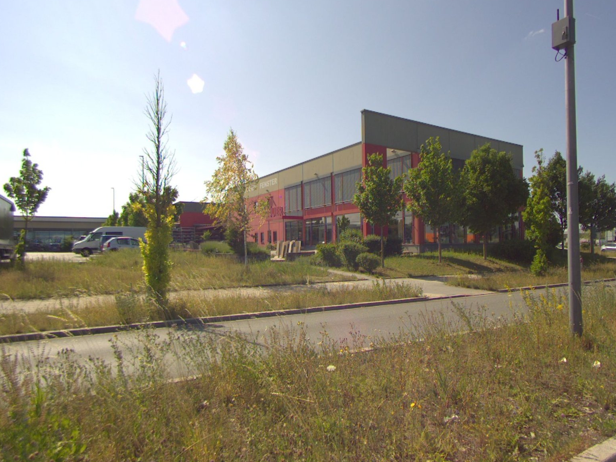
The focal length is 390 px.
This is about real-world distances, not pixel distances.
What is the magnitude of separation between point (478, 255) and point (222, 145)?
20838mm

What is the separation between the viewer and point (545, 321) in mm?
6640

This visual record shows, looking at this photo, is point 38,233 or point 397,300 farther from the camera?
point 38,233

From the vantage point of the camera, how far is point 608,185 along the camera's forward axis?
39350 millimetres

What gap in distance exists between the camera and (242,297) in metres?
10.8

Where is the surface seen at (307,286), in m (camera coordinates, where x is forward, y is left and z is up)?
(13.33, 0.02, -1.80)

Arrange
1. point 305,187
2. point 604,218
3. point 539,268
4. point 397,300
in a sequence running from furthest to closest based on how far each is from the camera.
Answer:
point 305,187
point 604,218
point 539,268
point 397,300

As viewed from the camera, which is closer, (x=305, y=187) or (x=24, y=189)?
(x=24, y=189)

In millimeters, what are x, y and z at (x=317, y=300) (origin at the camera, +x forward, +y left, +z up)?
(10498, -265, -1780)

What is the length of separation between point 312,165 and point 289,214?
676 centimetres

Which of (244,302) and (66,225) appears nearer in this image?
(244,302)

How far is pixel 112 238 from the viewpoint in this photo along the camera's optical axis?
28.4 metres

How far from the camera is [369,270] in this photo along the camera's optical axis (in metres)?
20.6

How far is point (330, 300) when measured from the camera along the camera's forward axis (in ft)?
35.3

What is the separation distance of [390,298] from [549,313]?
520cm

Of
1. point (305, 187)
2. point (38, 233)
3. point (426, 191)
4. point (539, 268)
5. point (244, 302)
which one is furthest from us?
point (38, 233)

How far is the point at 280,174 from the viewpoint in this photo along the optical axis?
5616 centimetres

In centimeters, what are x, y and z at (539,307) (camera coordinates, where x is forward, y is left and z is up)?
(678, -401, -128)

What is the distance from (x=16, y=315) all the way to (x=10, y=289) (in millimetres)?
3353

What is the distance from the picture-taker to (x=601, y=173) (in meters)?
40.3

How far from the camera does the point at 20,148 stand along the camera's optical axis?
16.9m

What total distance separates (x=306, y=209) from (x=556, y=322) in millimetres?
45177

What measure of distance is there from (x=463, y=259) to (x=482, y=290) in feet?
45.4
